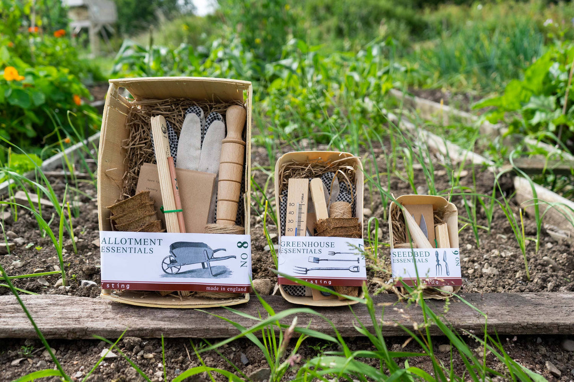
the ball of twine at column 224, row 229 distance from viewpoint = 51.4 cm
depth at the garden thermometer = 53.4 cm
the dark red label stripe at column 175, row 286 camera range = 49.4 cm
measured depth of the kraft paper envelope at column 188, row 194 = 54.9 cm
measured depth of the small wooden punnet box at column 120, row 161 = 56.1 cm
the spot at pixel column 208, row 281 distance from lens = 49.3 cm
